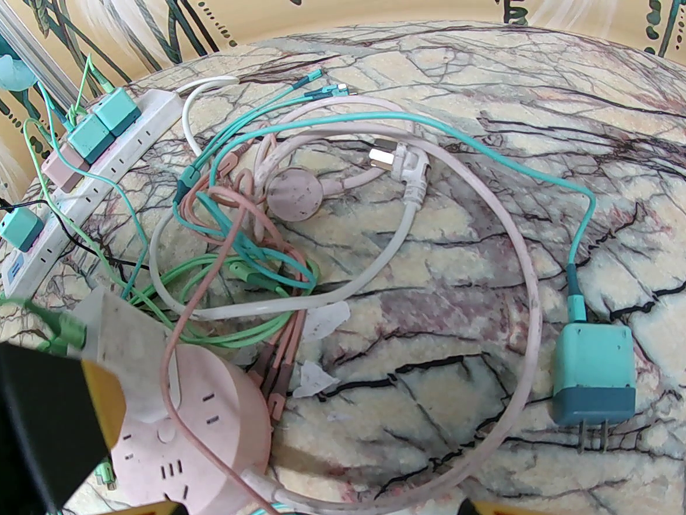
In the camera view, is neither 'the gripper is left of the white power strip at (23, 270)' nor 'the white power strip is right of the gripper' false? Answer: no
If this photo were mirrored top-to-bottom, would the pink round socket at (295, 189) appear on the left or right of the teal plug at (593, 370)? Answer: left
With the camera turned upside down around its lens axis, which side of the pink round socket would the white power strip be on, right or left? Answer: right
To grab the teal plug, should the gripper move toward the left or right side of the image? Answer: right
If the camera faces along -z, as in OpenGL, which would have the smaller z coordinate, the teal plug or the white power strip? Answer: the white power strip
If a second camera were placed far out along the first camera's view direction, facing back at it, which object would it see as more distant, the teal plug or the pink round socket? Answer: the teal plug
